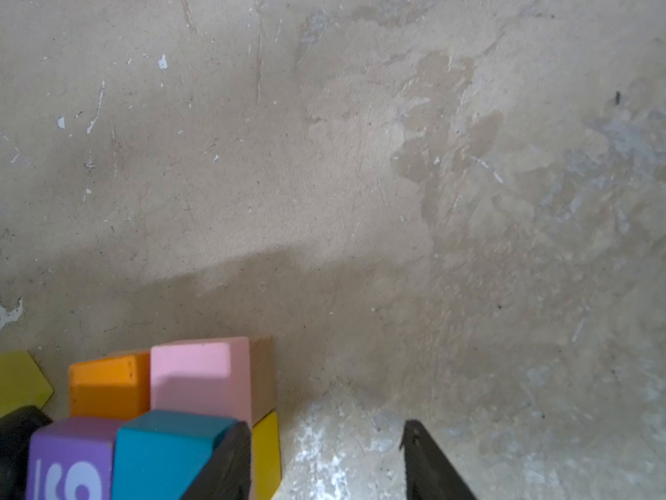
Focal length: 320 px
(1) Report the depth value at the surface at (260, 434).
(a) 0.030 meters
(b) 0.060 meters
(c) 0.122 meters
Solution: c
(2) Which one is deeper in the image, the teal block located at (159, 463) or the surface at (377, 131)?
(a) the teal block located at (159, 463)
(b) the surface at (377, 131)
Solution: b
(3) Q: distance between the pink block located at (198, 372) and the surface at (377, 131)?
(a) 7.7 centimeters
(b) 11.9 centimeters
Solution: b
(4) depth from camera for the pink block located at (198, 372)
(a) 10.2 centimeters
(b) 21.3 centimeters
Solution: a
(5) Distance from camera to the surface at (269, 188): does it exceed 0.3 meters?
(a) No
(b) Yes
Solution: a
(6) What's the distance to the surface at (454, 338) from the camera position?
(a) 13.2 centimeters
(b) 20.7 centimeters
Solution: a
